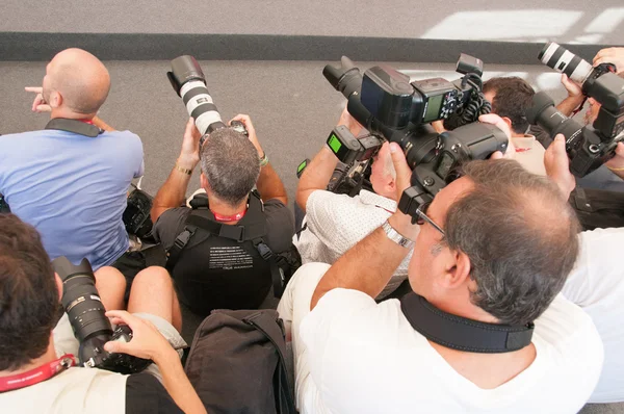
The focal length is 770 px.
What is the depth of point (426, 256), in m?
1.608
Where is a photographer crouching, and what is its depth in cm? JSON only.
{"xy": [223, 220], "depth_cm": 218.3}
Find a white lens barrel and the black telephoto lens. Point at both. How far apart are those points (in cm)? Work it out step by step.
White lens barrel: at (200, 105), depth ~ 239.8 cm
Black telephoto lens: at (82, 300), depth ~ 174.2 cm
Offset across the image ~ 55.6 cm
Depth offset = 239.8 - 174.2 = 65.6 cm
Straight-line distance = sqrt(offset across the image**2 + depth offset**2) = sqrt(55.6**2 + 65.6**2) = 86.0 cm
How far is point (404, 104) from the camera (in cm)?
178.8
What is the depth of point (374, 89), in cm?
181.6
